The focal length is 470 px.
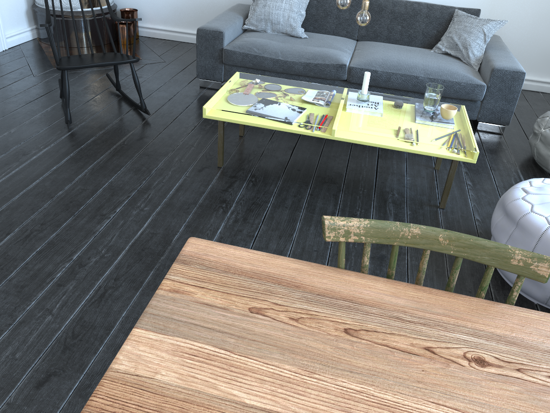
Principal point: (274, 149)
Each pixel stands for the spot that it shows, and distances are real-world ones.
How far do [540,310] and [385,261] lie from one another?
634 mm

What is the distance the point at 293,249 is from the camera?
2.16m

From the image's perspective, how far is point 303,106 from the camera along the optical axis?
40.1 feet

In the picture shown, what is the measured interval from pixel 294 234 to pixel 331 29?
91.9 inches

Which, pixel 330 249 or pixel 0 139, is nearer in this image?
pixel 330 249

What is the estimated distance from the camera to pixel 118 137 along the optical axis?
9.76 ft

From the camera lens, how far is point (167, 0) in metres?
4.75

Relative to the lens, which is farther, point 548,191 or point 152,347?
point 548,191

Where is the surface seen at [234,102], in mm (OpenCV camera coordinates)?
(-1007, -1183, 11899)

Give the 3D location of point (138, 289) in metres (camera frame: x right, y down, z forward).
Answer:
(-0.54, 0.55, 1.88)

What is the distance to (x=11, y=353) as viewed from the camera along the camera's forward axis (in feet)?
5.21

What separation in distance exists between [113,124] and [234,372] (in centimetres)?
260

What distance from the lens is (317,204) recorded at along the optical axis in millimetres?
2488

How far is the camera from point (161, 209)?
2.34 meters

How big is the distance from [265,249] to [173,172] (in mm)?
801

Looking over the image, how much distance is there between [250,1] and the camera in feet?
15.0

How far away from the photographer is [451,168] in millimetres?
2409

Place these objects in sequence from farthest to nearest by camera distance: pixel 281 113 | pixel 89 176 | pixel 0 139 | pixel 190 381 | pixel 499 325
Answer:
1. pixel 281 113
2. pixel 0 139
3. pixel 89 176
4. pixel 499 325
5. pixel 190 381

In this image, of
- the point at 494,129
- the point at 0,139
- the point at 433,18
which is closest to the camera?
the point at 0,139

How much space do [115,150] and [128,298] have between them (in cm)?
120

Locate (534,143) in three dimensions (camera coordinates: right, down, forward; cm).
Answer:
(164, -4, 298)

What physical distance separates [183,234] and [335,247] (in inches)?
27.8
